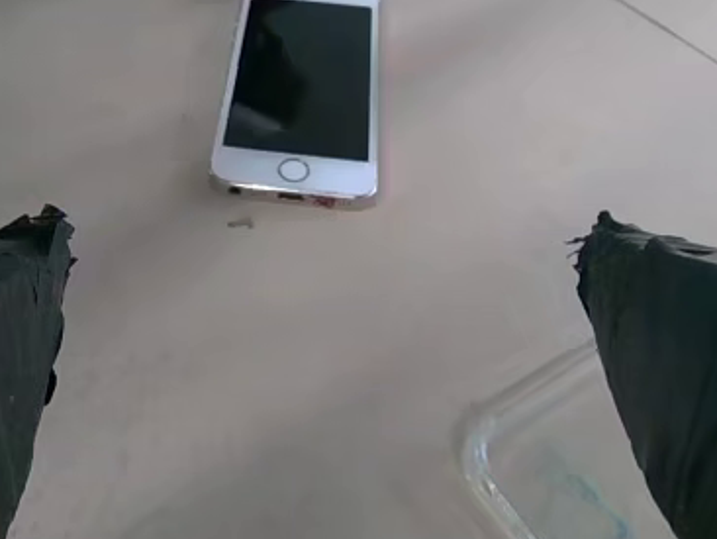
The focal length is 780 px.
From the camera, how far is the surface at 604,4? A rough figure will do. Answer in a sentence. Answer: It's roughly 13 inches from the lens.
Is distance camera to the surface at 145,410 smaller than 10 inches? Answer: Yep.
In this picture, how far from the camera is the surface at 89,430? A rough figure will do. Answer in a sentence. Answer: It's 7 inches away.
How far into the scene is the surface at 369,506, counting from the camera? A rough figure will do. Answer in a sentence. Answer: Its depth is about 8 inches.
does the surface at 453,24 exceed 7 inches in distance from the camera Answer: Yep.
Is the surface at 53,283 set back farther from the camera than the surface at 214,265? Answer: Nope.
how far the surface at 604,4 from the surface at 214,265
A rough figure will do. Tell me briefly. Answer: Close to 9 inches.
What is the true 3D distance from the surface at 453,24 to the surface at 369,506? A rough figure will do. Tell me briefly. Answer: 8 inches or so.
